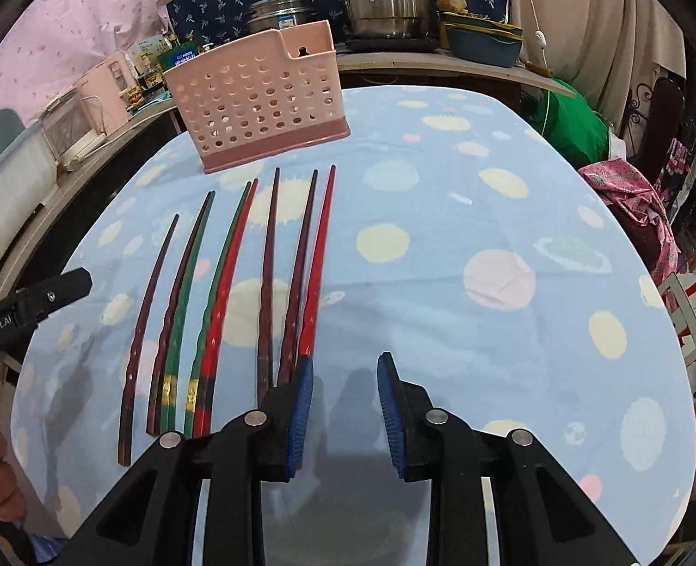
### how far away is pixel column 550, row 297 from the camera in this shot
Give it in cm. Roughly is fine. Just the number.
15

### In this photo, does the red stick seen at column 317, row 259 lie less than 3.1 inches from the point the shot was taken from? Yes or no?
No

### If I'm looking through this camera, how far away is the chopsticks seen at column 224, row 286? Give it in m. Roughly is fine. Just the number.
0.18

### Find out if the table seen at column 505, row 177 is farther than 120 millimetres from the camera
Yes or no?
Yes

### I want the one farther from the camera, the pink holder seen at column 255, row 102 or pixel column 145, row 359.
pink holder seen at column 255, row 102

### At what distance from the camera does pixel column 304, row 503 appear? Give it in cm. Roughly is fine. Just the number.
10

